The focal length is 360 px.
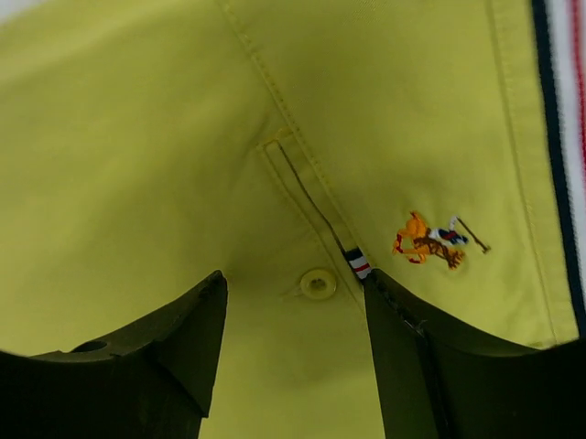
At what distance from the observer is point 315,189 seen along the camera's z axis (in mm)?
139

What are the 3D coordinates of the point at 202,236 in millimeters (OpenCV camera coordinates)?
(-38, 6, 146)

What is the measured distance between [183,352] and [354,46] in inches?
4.25

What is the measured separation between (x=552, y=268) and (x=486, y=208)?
0.159 feet

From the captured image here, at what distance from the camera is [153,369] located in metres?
0.073

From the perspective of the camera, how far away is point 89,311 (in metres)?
0.158

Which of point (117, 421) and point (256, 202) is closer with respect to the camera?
point (117, 421)

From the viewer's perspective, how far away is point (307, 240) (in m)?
0.146

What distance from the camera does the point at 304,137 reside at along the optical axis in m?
0.132

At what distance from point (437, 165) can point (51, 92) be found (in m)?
0.141

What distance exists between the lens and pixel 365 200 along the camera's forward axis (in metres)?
0.141

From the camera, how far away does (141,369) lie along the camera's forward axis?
0.067 metres

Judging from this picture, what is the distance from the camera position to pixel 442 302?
0.160 m

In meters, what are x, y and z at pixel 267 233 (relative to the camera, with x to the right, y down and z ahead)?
(-0.012, 0.005, 0.145)

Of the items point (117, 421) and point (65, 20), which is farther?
point (65, 20)

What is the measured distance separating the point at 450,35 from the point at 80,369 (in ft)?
0.443

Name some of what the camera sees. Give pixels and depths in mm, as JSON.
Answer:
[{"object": "small embroidered logo", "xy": [430, 240], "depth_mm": 149}, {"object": "button", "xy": [317, 283], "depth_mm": 154}, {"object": "trousers", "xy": [137, 137], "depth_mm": 130}]

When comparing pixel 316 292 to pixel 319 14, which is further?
pixel 316 292
